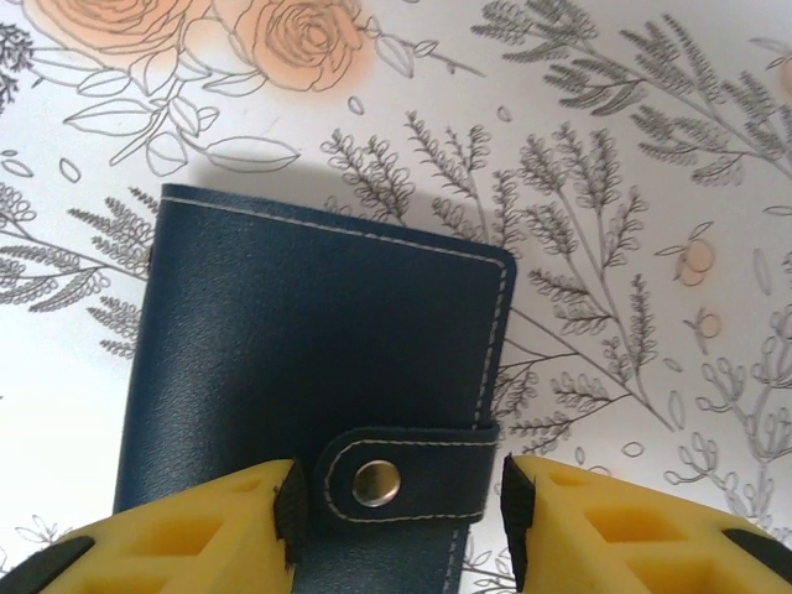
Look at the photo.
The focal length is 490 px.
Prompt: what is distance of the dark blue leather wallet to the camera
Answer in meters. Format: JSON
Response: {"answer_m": 0.101}

